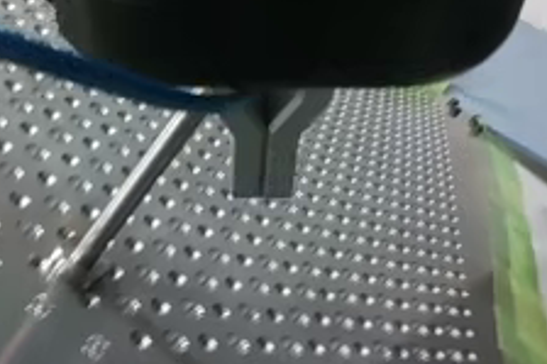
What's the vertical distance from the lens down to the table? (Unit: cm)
15.1 cm
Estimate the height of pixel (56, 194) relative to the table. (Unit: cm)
0.0 cm
